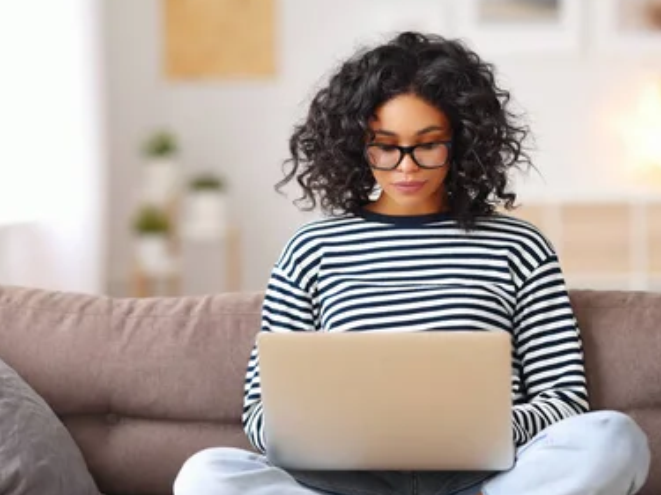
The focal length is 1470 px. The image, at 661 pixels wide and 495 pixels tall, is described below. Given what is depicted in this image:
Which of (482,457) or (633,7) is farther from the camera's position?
(633,7)

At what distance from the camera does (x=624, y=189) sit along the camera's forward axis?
601cm

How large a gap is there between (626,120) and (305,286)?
12.8 ft

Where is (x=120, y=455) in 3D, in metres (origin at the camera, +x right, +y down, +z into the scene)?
(-0.35, 0.35, 2.44)

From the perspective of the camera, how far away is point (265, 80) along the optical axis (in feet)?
20.1

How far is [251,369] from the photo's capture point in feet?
7.60

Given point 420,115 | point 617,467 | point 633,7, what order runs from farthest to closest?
1. point 633,7
2. point 420,115
3. point 617,467

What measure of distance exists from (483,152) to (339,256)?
0.94 feet

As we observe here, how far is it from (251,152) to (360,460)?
167 inches

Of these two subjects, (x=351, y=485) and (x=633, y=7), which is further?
(x=633, y=7)

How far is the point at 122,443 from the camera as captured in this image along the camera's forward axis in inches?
96.4

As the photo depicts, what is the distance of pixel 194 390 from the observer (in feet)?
8.00

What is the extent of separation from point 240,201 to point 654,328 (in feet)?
12.9

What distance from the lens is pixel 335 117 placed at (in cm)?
245

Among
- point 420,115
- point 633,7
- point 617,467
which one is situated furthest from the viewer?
point 633,7

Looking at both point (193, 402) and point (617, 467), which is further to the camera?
point (193, 402)

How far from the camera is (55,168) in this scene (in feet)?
17.4

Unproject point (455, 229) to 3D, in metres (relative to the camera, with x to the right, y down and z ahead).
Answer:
(0.20, -0.03, 2.37)

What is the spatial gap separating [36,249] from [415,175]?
3130 millimetres

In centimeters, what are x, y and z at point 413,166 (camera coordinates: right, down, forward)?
(13, -13, 232)

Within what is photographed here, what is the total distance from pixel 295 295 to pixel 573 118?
3874mm

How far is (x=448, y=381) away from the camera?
1913 millimetres

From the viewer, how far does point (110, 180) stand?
618 centimetres
